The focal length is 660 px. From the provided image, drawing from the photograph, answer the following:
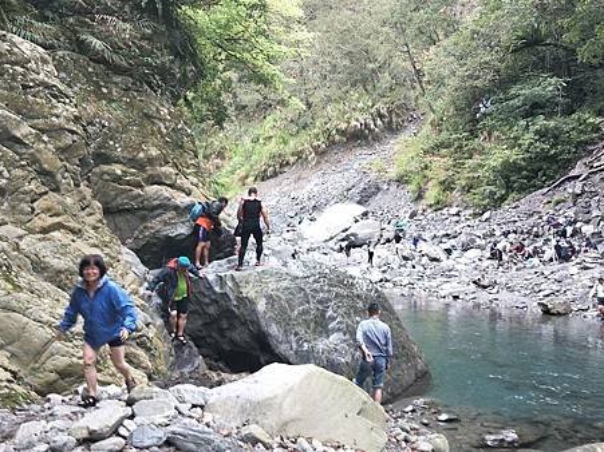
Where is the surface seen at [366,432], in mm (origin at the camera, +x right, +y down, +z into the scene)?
(818, 2631, 8363)

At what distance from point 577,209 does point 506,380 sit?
17063 millimetres

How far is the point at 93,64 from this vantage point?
51.2 ft

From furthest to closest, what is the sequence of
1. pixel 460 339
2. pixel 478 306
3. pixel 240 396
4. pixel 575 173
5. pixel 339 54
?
pixel 339 54 → pixel 575 173 → pixel 478 306 → pixel 460 339 → pixel 240 396

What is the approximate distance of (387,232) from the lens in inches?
1448

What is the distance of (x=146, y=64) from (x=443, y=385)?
35.0 feet

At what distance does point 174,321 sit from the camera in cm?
1262

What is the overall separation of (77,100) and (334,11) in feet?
144

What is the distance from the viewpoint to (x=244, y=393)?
7433 millimetres

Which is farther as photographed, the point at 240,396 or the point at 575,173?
the point at 575,173

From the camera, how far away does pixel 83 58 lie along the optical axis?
15.3m

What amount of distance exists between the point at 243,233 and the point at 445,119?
31552 millimetres

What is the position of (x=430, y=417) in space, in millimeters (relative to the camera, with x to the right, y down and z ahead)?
(2233, 3338, 11405)

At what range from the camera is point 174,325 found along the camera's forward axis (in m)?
12.6

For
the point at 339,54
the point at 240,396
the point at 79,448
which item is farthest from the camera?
the point at 339,54

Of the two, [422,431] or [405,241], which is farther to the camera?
[405,241]

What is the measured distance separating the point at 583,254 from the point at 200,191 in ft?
52.1

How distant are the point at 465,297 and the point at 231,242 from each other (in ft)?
38.0

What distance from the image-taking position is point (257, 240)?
45.2 ft

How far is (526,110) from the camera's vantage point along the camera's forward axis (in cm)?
3687

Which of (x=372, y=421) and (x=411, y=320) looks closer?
(x=372, y=421)

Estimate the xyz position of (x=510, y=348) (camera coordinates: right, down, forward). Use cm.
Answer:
(536, 314, 1681)

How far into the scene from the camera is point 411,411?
11737 millimetres
